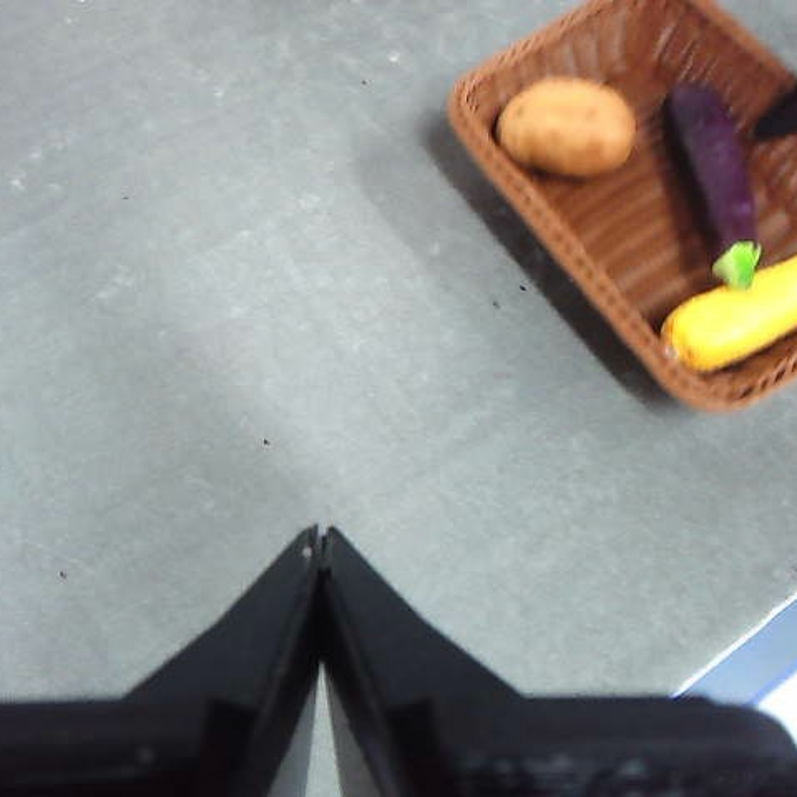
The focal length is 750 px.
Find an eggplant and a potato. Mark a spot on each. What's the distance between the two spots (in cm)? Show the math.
Eggplant: at (699, 123), depth ≈ 53.5 cm
Potato: at (567, 125), depth ≈ 52.2 cm
Offset in the image plane ≈ 9.8 cm
Depth offset = 53.5 - 52.2 = 1.3 cm
Distance = sqrt(offset in the image plane^2 + depth offset^2) = sqrt(9.8^2 + 1.3^2) = 9.9 cm
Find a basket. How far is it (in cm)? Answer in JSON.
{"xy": [623, 231], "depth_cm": 53.7}
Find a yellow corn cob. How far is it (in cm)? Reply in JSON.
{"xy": [723, 324], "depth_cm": 46.0}
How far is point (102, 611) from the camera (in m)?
0.445
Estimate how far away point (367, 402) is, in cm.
50.4
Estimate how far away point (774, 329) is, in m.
0.463
